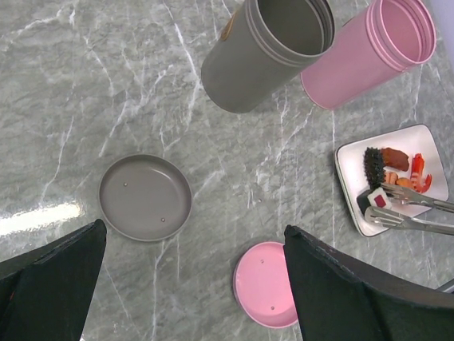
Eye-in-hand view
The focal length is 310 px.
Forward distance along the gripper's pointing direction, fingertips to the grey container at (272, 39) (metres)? 0.242 m.
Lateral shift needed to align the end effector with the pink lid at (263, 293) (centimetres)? Right: 8.4 cm.
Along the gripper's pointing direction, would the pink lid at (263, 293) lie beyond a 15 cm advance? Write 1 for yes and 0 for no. 0
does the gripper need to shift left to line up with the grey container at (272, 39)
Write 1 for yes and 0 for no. 0
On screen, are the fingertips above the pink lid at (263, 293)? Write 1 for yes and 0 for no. 1.
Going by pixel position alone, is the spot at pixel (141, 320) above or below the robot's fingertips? Below.
